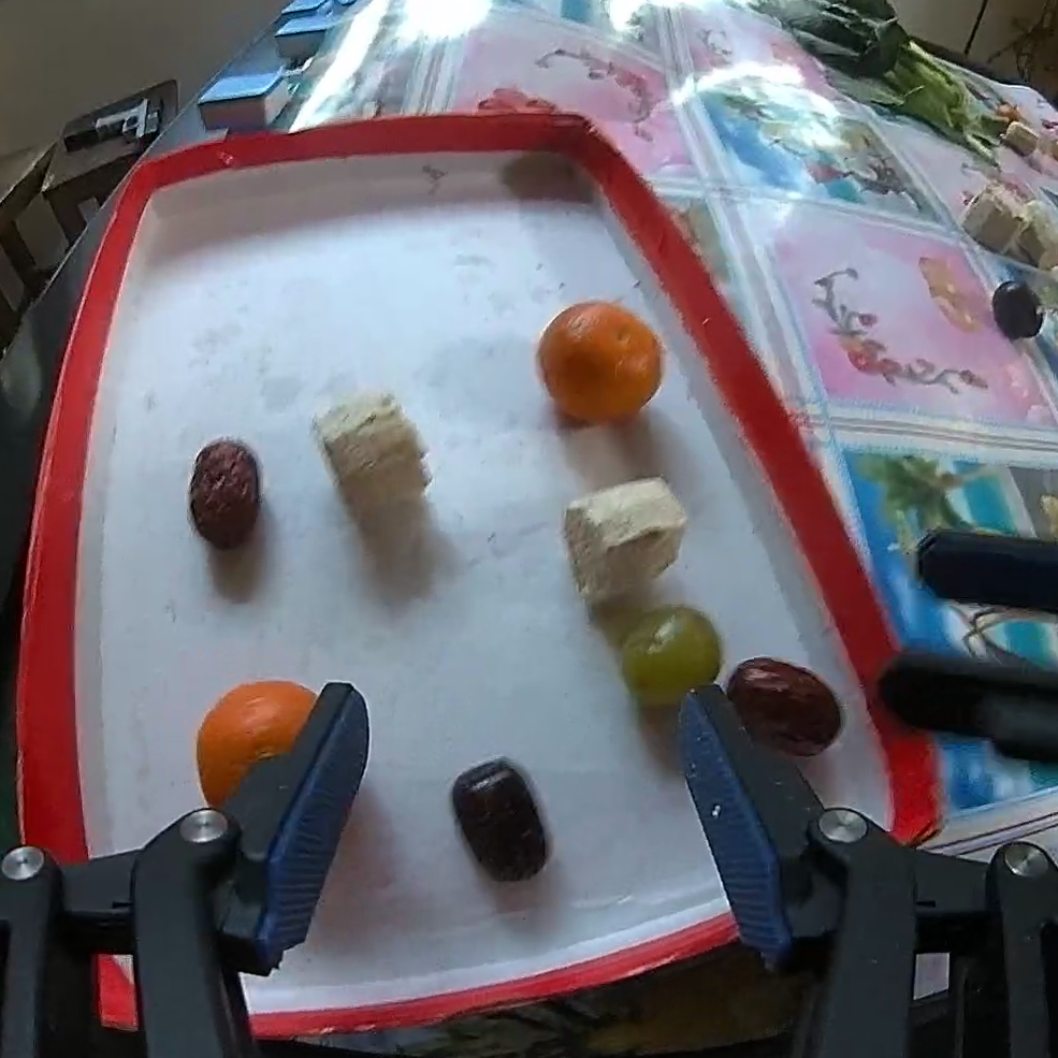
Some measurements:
1. Suppose I rotate this shot 90° clockwise to make it portrait. Will the dark red date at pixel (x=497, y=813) sit lower or higher in the frame than the green grape at pixel (x=670, y=653)?
higher
2. After mirroring the image top-to-bottom, is the tray at pixel (x=264, y=280) on the left or right side?
left
3. From the camera's view, would pushing the dark red date on its left side make it slide toward the green grape at pixel (x=670, y=653)?
yes
4. If I pad the canvas so the tray at pixel (x=264, y=280) ends up centred, which side needs no padding, left or right?
right
